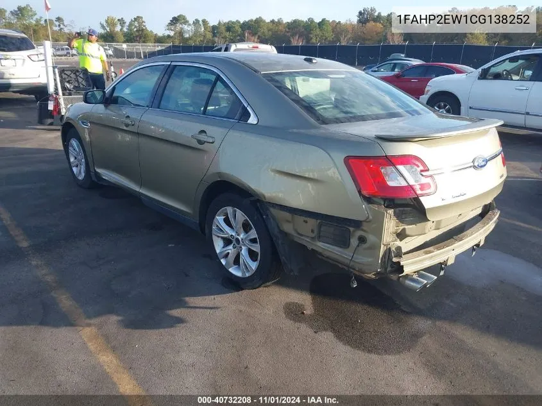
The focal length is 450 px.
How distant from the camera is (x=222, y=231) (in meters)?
3.59

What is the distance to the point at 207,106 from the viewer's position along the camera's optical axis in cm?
369

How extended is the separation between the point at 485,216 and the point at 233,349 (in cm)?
215

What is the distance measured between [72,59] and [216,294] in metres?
44.8

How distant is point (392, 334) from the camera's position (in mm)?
3057

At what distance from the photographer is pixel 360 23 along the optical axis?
255 feet

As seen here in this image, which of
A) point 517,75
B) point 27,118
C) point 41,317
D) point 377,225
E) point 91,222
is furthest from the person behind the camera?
point 27,118

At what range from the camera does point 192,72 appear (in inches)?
155

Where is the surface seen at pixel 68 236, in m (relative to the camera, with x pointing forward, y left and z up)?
(4.45, 2.00, -0.34)

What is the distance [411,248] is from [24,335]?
2594mm

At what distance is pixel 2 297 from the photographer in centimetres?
337

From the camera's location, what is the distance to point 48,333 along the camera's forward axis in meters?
2.99

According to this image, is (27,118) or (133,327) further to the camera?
(27,118)

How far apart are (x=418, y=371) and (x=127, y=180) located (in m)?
3.29

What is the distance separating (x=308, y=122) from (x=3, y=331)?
248 centimetres

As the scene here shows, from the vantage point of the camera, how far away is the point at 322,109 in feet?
10.6

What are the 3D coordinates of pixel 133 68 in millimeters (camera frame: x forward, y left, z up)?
(4750, 1460, 1419)

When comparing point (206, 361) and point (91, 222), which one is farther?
point (91, 222)

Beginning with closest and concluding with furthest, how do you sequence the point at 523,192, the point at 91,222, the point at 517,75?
the point at 91,222, the point at 523,192, the point at 517,75

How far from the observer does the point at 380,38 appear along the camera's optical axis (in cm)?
6031

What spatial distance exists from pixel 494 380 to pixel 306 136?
73.0 inches

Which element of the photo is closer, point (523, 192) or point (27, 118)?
point (523, 192)

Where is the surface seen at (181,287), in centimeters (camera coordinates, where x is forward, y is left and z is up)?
(359, 72, -68)
